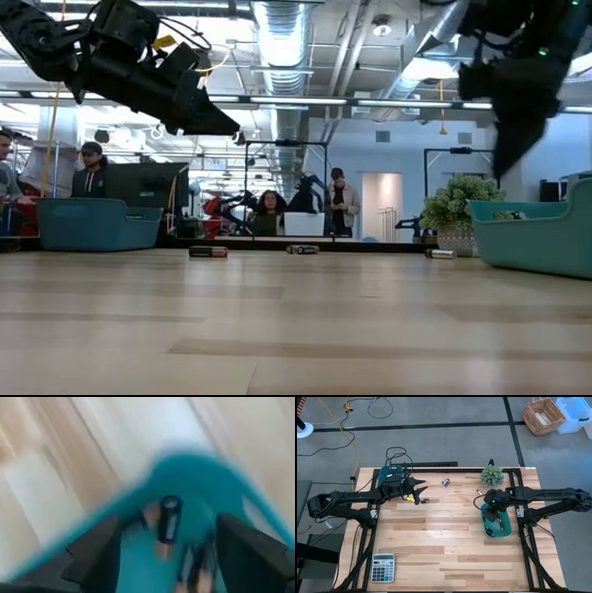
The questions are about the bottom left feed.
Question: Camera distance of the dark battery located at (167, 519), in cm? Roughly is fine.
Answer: 19 cm

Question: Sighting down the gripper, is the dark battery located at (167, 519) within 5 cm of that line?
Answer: yes

